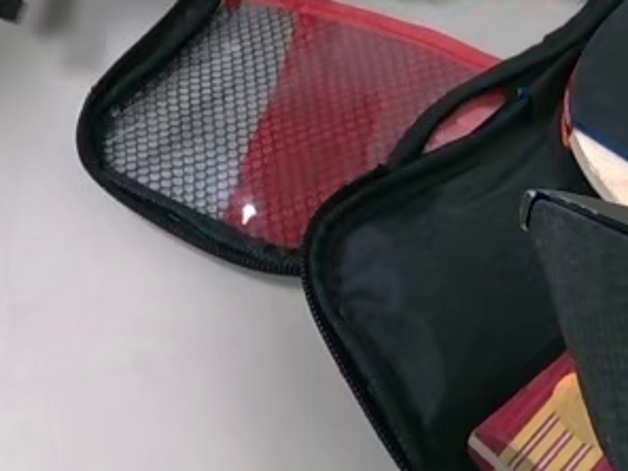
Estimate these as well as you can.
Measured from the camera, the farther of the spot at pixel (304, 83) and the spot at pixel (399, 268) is the spot at pixel (304, 83).
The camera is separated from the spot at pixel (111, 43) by 0.340 m.
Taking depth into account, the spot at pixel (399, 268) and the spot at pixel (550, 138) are 0.077 m apart.
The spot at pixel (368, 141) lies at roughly 0.309 m from the camera.
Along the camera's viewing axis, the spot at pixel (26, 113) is 0.316 m out.
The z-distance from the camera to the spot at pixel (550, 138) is 0.301 m.
